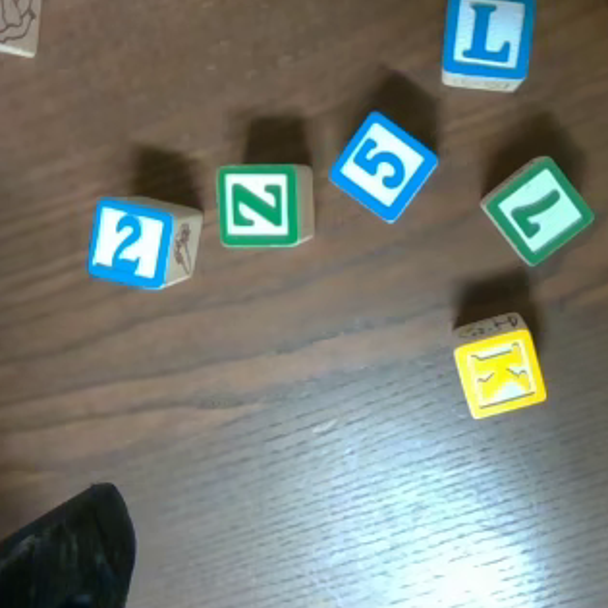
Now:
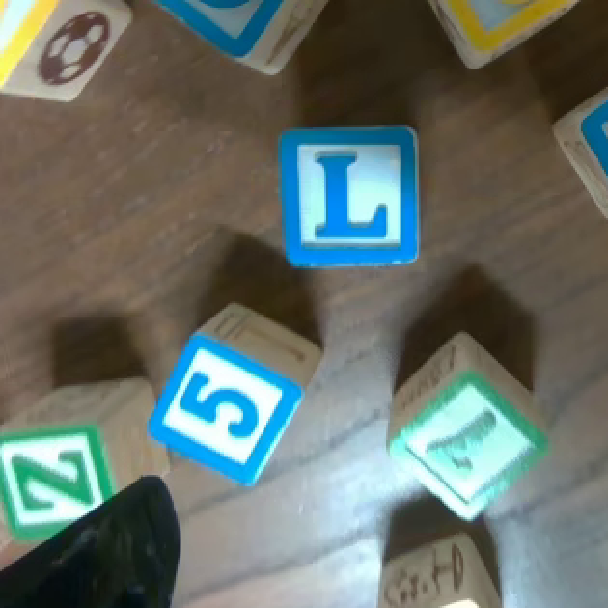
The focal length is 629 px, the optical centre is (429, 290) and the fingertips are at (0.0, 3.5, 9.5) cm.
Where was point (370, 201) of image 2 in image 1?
[500, 38]
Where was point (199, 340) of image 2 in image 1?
[375, 117]
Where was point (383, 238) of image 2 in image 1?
[505, 63]
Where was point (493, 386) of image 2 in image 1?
[561, 176]
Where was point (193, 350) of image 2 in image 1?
[370, 123]
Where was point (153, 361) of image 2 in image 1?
[317, 155]
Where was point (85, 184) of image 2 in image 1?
[294, 23]
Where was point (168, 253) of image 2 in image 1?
[342, 78]
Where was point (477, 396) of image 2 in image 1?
[550, 178]
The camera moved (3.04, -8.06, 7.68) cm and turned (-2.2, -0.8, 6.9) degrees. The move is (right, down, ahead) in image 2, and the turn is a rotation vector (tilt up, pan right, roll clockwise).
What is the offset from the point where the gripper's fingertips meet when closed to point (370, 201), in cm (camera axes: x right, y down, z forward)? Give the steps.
Same point in image 1: (500, 38)
Lens distortion: small
Corrected for the turn = (500, 38) rotated by (2.2, 0.8, -6.9) degrees = (477, 2)
Parallax in y = 2 − 201 = -199 px
Pixels from centre = 2 − 290 = -288 px
Depth = (focal length × move down − pixels from centre × move ahead) ÷ parallax = (629 × (-8.06) − (-288) × 7.68) ÷ (-199) = (-5069.74 − (-2211.84)) ÷ (-199) = -2857.9 ÷ (-199) = 14.4 cm
Right of the camera = (x − centre x) × depth ÷ focal length = (370 − 429) × 14.4 ÷ 629 = -1.4 cm
Down from the camera = (y − centre y) × depth ÷ focal length = (201 − 290) × 14.4 ÷ 629 = -2.0 cm
From the fingertips = (right, down, depth) − fingertips = (-1.4, -2.0, 14.4) − (0.0, 3.5, 9.5) = (-1.4, -5.5, 4.9) cm
If I closed now, would that point be between the fingertips? no
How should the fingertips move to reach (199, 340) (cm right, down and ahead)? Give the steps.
Same point in image 1: (375, 117)
Lens distortion: small
Corrected for the turn = (375, 117) rotated by (2.2, 0.8, -6.9) degrees = (361, 98)
Parallax in y = 98 − 340 = -242 px
Pixels from centre = 98 − 290 = -192 px
Depth = (focal length × move down − pixels from centre × move ahead) ÷ parallax = (629 × (-8.06) − (-192) × 7.68) ÷ (-242) = (-5069.74 − (-1474.56)) ÷ (-242) = -3595.18 ÷ (-242) = 14.9 cm
Right of the camera = (x − centre x) × depth ÷ focal length = (199 − 429) × 14.9 ÷ 629 = -5.4 cm
Down from the camera = (y − centre y) × depth ÷ focal length = (340 − 290) × 14.9 ÷ 629 = 1.2 cm
From the fingertips = (right, down, depth) − fingertips = (-5.4, 1.2, 14.9) − (0.0, 3.5, 9.5) = (-5.4, -2.3, 5.4) cm
If I closed now, would that point be between the fingertips? no
